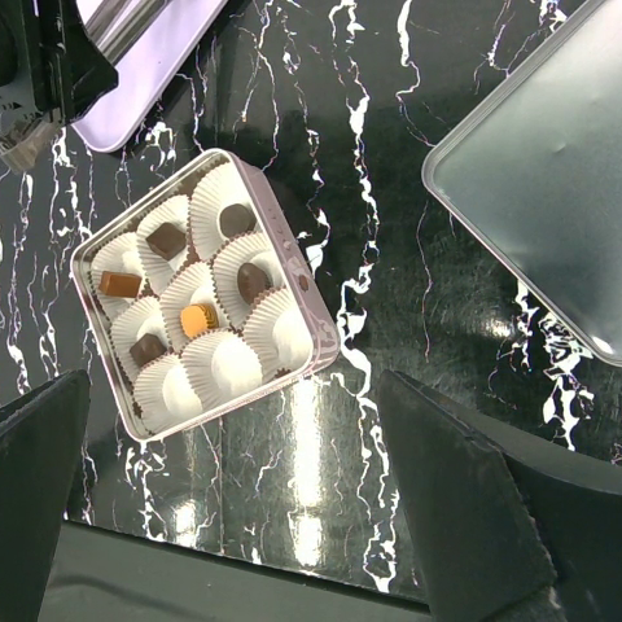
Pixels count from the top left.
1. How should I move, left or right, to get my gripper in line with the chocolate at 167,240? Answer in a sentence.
Relative to my fingers, the chocolate at 167,240 is on my left.
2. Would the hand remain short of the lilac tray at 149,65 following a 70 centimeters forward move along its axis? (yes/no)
no
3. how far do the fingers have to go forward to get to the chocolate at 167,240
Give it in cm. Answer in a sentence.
For the fingertips to be even with the chocolate at 167,240, the arm must advance 25.4 centimeters.
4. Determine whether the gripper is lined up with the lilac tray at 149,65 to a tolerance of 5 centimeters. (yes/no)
no
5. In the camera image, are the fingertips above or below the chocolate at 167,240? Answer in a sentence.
In the camera image, the fingertips are below the chocolate at 167,240.
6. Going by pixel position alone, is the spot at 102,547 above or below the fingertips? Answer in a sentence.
The spot at 102,547 appears below the fingertips in the photo.
